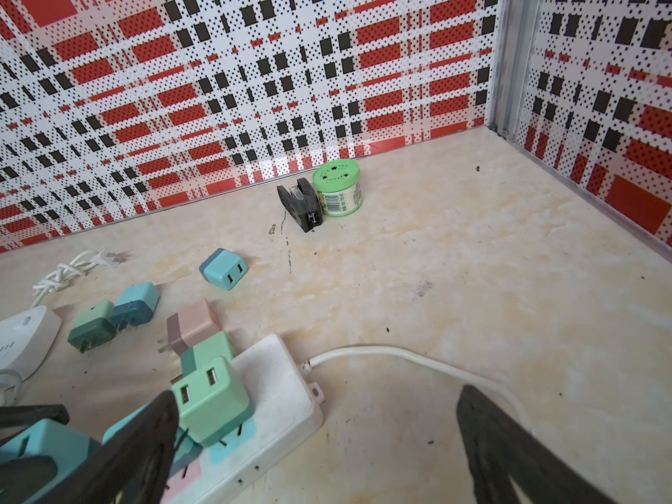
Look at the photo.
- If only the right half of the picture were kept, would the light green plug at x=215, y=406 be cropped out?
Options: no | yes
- yes
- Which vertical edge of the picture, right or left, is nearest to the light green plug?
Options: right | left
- left
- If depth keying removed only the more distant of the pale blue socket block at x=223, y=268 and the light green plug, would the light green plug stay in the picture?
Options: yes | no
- yes
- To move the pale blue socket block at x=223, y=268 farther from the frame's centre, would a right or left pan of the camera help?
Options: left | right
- right
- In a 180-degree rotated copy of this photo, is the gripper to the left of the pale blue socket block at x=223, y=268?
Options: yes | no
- yes
